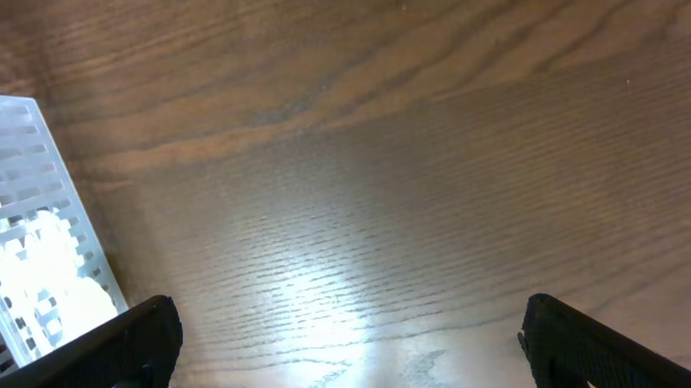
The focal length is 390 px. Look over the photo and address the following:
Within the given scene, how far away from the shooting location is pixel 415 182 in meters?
0.26

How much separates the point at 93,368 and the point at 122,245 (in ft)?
0.85

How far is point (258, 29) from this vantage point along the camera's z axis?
247 millimetres

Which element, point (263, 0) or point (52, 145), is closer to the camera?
point (263, 0)

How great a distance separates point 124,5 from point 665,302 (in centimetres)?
41.8

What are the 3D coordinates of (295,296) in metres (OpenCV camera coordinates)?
(-0.037, 0.077, 0.291)

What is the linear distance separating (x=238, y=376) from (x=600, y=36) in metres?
0.35

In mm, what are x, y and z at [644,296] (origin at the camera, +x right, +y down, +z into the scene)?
(207, 71, 268)

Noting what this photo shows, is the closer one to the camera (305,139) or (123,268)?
(305,139)

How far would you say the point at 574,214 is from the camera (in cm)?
25.9

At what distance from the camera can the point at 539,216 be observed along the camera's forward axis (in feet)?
0.86

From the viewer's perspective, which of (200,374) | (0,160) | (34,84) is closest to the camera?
(0,160)

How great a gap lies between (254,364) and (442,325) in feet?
0.49

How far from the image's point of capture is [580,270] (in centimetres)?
26.8

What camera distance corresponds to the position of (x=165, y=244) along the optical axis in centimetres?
29.0

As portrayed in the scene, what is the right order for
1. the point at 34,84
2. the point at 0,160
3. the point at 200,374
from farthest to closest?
the point at 200,374 > the point at 34,84 > the point at 0,160

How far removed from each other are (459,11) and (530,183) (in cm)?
12.0

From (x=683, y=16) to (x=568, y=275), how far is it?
0.17 meters

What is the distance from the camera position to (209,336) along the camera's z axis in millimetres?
306

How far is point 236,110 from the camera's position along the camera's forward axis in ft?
0.86

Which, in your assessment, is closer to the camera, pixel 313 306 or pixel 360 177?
pixel 360 177

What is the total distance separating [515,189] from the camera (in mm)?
258

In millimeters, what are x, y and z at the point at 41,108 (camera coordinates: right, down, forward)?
(-217, -62, 273)
